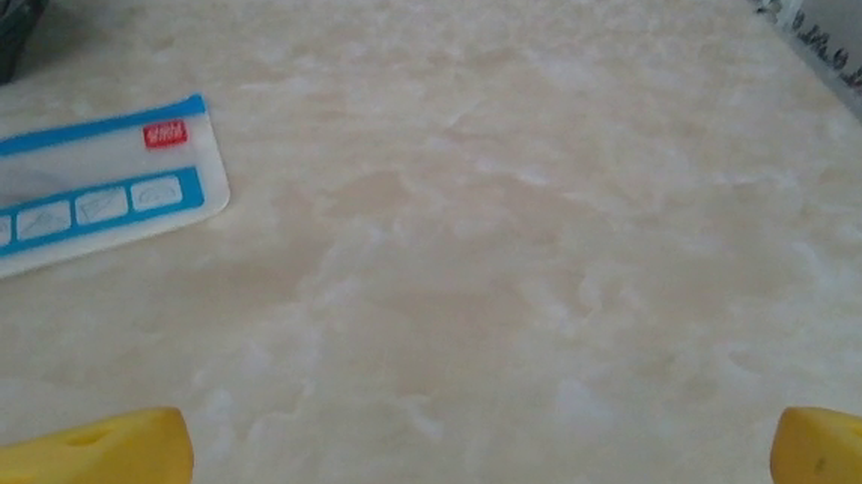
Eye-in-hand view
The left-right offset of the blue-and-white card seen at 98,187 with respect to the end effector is 162 mm to the left.
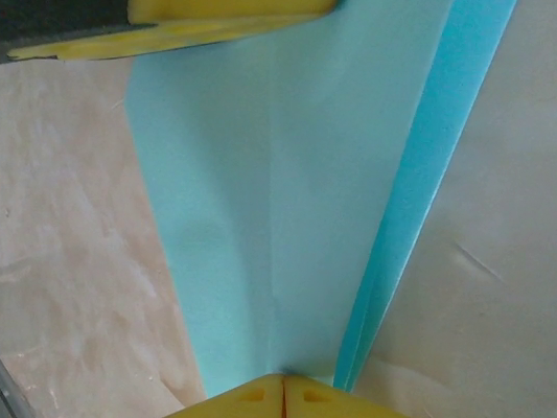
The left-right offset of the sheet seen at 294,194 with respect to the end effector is 2 mm to the right.
